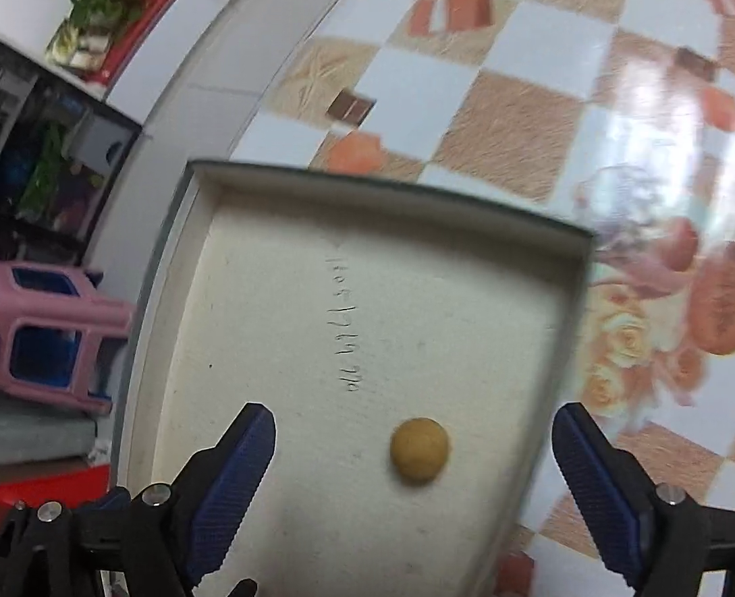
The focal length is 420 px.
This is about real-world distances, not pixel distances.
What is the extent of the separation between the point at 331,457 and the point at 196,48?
151.9cm

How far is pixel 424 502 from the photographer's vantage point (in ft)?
0.548

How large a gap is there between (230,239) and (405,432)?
0.484ft

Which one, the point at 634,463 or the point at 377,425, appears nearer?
the point at 634,463

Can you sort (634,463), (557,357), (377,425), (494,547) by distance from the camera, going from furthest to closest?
(377,425) > (557,357) > (494,547) > (634,463)

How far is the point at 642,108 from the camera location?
6.29 inches

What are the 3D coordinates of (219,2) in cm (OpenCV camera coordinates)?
(-56.4, -104.7, 113.9)

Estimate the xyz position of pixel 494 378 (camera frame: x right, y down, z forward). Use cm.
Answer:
(5.3, 3.3, 16.6)

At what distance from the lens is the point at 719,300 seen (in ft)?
0.436

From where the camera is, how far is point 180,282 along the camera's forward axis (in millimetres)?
230

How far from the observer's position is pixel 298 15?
108.3 cm

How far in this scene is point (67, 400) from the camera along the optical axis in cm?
97.8

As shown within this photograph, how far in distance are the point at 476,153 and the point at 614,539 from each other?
6.95 inches

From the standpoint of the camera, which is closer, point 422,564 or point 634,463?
point 634,463

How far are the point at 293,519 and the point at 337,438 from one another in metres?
0.053

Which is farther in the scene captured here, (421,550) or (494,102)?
(494,102)

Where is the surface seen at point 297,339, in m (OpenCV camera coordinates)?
(-0.034, 0.020, 0.202)

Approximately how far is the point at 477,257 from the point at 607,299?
60 millimetres

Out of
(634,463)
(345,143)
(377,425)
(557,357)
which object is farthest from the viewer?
(345,143)

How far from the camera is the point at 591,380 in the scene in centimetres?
15.3

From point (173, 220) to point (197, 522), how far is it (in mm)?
183

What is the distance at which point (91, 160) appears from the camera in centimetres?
111.0

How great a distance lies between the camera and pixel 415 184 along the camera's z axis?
161mm
